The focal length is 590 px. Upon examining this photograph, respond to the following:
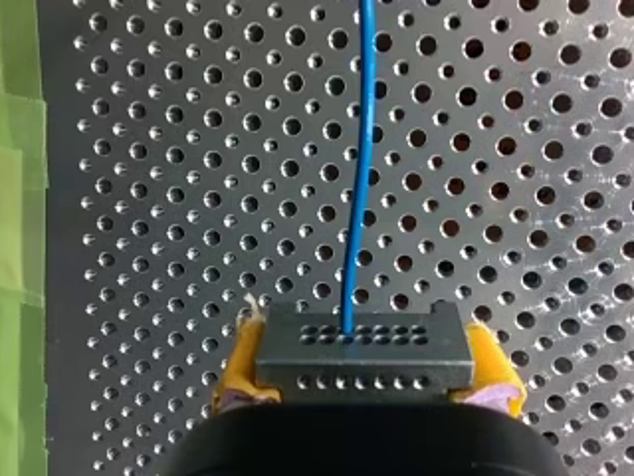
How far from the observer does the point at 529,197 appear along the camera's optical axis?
0.266 metres

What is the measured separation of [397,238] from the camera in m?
0.287

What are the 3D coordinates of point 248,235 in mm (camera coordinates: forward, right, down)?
(307, -35, -1)

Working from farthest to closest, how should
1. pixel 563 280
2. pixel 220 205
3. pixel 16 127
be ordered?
1. pixel 16 127
2. pixel 220 205
3. pixel 563 280

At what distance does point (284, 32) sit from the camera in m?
0.279

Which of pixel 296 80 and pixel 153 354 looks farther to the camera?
pixel 153 354

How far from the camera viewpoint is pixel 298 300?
0.308 m

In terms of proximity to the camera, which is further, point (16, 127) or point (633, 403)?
point (16, 127)

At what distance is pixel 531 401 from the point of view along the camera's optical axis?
11.32 inches

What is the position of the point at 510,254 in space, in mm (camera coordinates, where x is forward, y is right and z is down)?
(279, 92, 8)

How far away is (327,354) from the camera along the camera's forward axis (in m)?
0.106

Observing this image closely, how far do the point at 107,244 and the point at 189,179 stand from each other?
0.203 feet

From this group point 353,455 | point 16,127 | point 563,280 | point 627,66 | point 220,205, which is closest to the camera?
point 353,455

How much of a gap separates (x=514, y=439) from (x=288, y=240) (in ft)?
0.754

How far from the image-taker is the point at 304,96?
0.283 metres

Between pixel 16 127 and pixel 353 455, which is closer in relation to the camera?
pixel 353 455

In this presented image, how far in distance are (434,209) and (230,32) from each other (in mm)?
127

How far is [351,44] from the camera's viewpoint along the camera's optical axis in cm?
27.2

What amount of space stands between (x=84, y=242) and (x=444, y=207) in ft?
0.641

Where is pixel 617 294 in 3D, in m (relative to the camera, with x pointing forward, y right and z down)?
(0.268, 0.139, 0.026)

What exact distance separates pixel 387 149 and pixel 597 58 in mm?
97

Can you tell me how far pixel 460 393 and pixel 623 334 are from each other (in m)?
0.205

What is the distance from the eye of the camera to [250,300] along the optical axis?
0.313 m
